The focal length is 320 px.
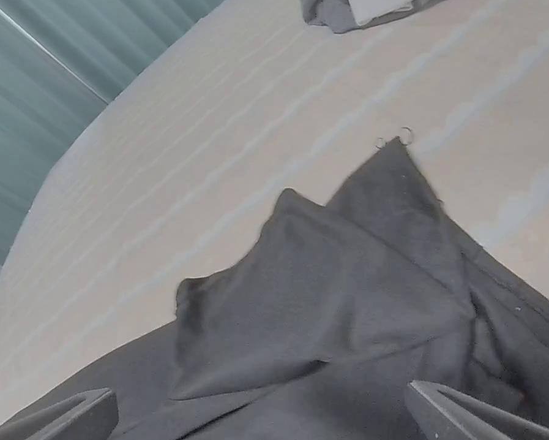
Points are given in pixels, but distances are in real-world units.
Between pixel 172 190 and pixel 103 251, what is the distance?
144mm

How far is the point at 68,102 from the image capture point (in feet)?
4.63

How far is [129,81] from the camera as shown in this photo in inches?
56.60

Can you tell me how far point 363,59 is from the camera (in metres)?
0.30

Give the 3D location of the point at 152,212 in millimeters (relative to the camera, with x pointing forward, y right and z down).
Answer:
(377, -150, -9)

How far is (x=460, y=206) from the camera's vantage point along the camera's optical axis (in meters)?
0.17

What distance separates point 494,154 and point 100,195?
1.955ft

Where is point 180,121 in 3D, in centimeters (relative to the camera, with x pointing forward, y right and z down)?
(50.1, -15.3, -16.3)

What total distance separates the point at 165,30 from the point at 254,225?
1.48 meters

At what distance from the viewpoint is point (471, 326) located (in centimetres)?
12.4

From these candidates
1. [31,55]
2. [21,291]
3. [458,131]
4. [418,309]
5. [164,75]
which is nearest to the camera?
[418,309]

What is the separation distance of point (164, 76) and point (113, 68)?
82.4 cm

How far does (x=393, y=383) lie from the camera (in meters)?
0.13

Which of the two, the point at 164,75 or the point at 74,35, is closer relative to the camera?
the point at 164,75

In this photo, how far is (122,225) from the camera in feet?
1.36

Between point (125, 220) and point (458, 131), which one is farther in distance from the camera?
point (125, 220)

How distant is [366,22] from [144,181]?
0.36 m

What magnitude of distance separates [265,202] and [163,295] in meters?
0.13

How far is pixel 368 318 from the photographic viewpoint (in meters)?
0.14

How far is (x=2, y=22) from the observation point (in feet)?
3.41

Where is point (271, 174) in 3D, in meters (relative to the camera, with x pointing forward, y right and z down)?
(0.283, -0.002, -0.041)

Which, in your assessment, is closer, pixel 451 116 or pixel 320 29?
pixel 451 116

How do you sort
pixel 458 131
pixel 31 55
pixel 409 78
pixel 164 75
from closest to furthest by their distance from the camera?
pixel 458 131 < pixel 409 78 < pixel 164 75 < pixel 31 55
